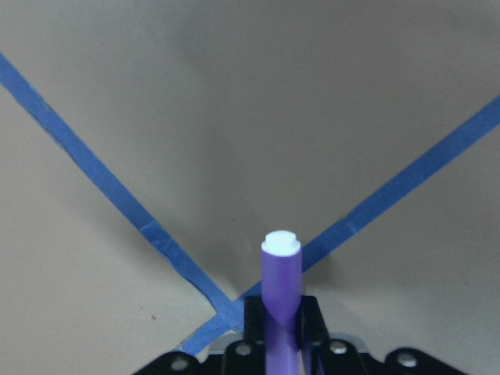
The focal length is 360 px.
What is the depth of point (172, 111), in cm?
15.7
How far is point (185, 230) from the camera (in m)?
0.168
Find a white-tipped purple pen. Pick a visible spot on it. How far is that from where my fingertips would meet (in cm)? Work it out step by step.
Where the fingertips would meet: pixel (280, 318), depth ≈ 16.0 cm
White-tipped purple pen: pixel (282, 254), depth ≈ 14.2 cm
Ahead = object depth − fingertip depth = 14.2 − 16.0 = -1.8 cm
Right of the fingertips ≈ -0.1 cm
Down from the fingertips ≈ -3.2 cm
Straight-line distance = √(ahead² + right² + down²) = √((-1.8)² + (-0.1)² + (-3.2)²) = 3.7 cm
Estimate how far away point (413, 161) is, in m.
0.155
